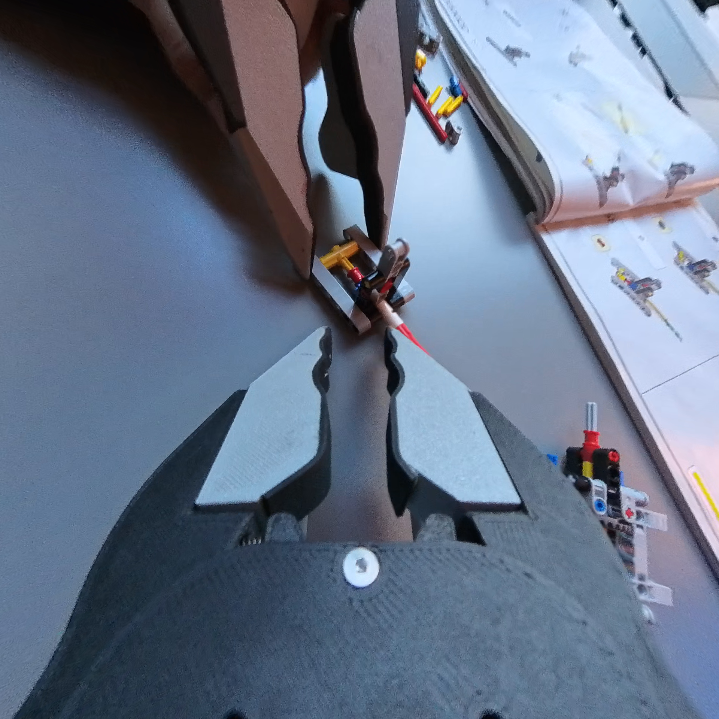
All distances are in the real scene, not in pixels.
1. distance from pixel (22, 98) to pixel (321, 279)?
7.0 inches.
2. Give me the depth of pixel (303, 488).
2.7 inches.
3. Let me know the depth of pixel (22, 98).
6.1 inches.
